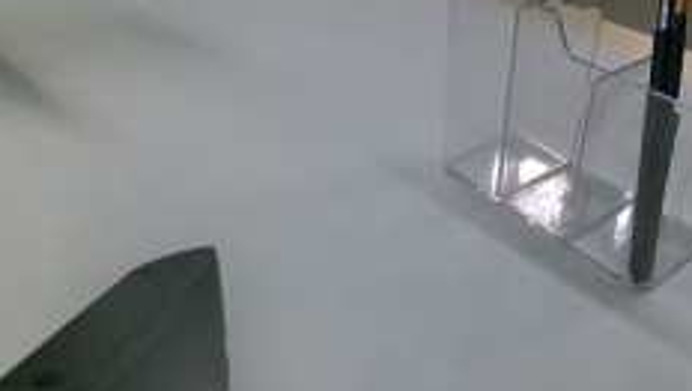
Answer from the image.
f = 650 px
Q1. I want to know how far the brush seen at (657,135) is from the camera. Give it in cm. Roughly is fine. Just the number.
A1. 22

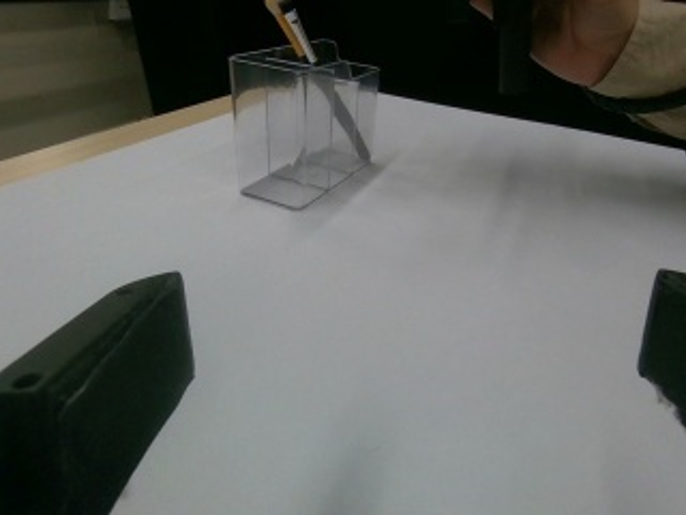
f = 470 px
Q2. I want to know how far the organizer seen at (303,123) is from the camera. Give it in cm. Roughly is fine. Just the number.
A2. 32

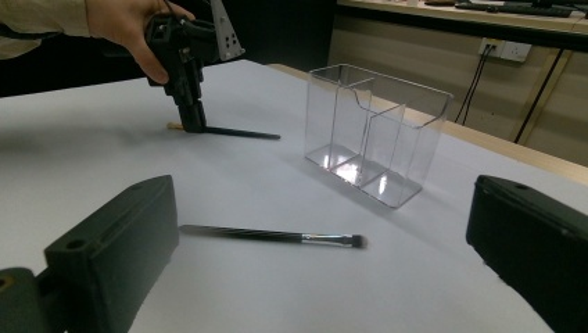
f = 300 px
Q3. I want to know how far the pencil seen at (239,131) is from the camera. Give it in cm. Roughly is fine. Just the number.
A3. 40

